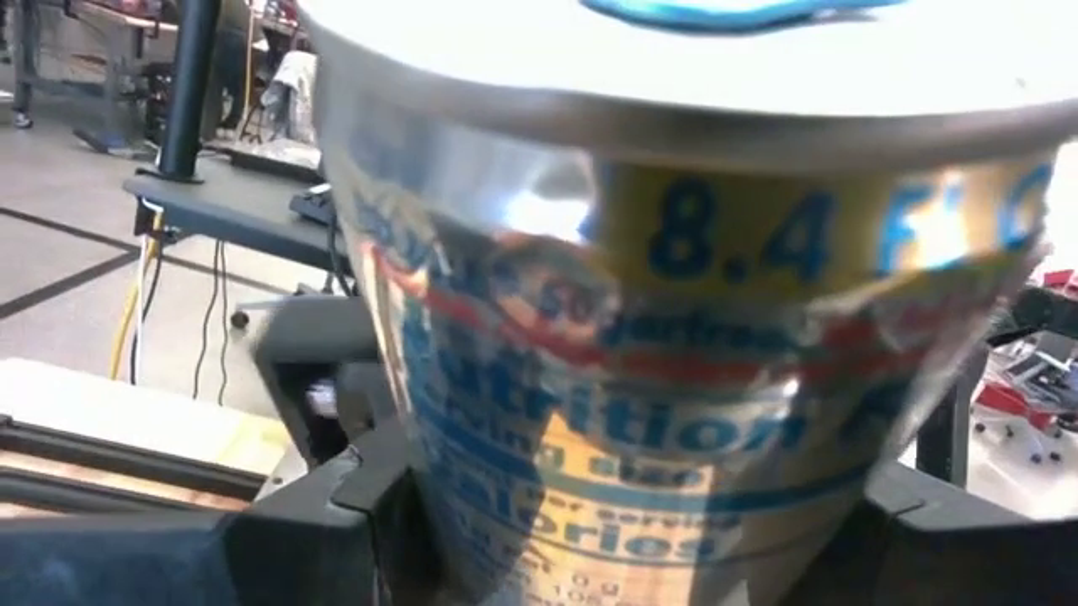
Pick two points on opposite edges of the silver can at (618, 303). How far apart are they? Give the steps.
True span ~ 6.1 cm
Opposite edges: (369, 303), (991, 303)
Span in pixels = 991 - 369 = 622 px
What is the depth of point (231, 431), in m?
0.610
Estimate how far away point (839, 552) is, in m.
0.067
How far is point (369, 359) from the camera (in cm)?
14.2
